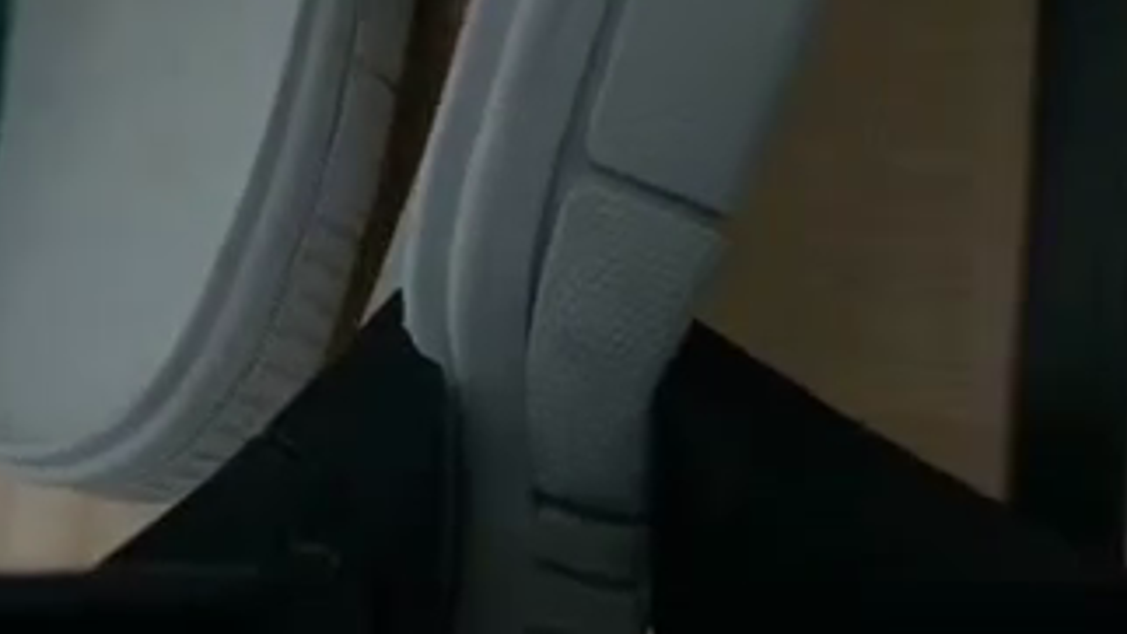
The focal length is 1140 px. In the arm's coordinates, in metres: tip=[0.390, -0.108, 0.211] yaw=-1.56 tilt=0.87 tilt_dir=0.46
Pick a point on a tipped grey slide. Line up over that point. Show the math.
Tipped grey slide: at (572, 341)
Where the gripper would land: (859, 538)
Offset right in the image: about 0.013 m (measured in the arm's xy plane; from this camera angle, the point appears left of the landing spot)
Offset up in the image: about -0.006 m (measured in the arm's xy plane; from this camera angle, the point appears above the landing spot)
Image right, in the arm's axes = (cos(yaw), sin(yaw)) = (cos(-1.56), sin(-1.56)) = (0.011, -1.000)
Image up, in the arm's axes = (-sin(yaw), cos(yaw)) = (1.000, 0.011)
Move = offset right * image right + offset up * image up = 0.013 * (0.011, -1.000) + (-0.006) * (1.000, 0.011) = (-0.006, -0.013) m
Target = tip + move = (0.390, -0.108) + (-0.006, -0.013) = (0.384, -0.121) m
Distance to move = sqrt((-0.006)^2 + (-0.013)^2) = 0.014 m
Lined up to begin with (within 0.02 m)? 0.014 < 0.02, so yes
